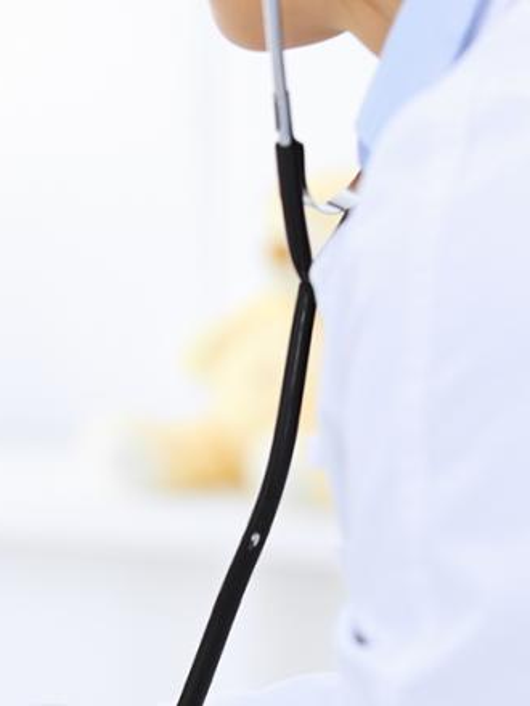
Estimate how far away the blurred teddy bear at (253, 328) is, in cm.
191.8
